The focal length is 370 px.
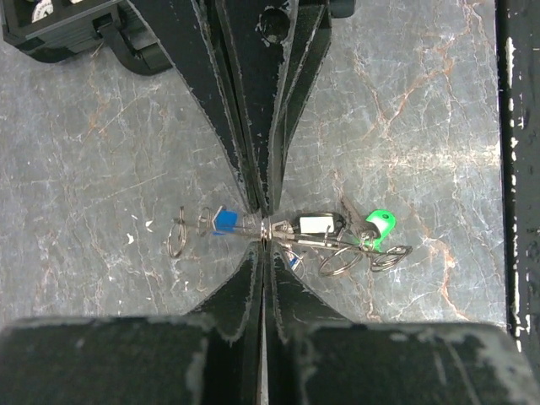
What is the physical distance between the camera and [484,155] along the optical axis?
31.9 centimetres

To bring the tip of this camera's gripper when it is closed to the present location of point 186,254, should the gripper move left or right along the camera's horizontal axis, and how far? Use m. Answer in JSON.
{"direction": "left", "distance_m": 0.081}

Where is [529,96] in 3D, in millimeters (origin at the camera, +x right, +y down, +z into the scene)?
(226, -92, 316)

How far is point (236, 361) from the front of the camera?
46mm

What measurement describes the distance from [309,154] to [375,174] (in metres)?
0.064

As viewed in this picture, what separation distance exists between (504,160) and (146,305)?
36.0cm

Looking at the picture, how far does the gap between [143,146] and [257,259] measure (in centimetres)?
29.9

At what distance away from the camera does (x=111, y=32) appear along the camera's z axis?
346 millimetres

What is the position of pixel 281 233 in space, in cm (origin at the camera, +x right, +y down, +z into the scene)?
(1.0, 2.8, 32.9)

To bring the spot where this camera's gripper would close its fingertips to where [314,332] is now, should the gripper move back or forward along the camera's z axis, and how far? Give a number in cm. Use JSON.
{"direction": "back", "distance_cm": 11.6}

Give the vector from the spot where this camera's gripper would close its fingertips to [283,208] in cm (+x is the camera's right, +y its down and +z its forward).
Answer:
(1.6, -1.3, 19.9)

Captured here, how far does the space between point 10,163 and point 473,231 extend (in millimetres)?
486

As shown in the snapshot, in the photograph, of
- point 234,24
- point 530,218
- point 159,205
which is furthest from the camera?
point 159,205

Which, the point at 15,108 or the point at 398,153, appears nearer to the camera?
the point at 398,153

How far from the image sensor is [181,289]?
1.178 ft

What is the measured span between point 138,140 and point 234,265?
0.545 feet

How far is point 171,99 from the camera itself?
0.380 meters

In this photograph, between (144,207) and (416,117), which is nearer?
(416,117)

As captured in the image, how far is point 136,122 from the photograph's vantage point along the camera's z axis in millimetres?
385

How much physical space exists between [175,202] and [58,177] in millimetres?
142

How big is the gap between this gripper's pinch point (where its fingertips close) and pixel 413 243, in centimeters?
21.8

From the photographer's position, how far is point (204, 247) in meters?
0.359

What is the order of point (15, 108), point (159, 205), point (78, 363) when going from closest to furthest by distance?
point (78, 363) → point (159, 205) → point (15, 108)

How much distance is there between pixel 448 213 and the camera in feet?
1.051

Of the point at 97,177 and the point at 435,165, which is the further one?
the point at 97,177

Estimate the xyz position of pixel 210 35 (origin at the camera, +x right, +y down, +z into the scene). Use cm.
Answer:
(-1.6, -4.4, 9.6)

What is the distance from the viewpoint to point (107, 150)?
388 mm
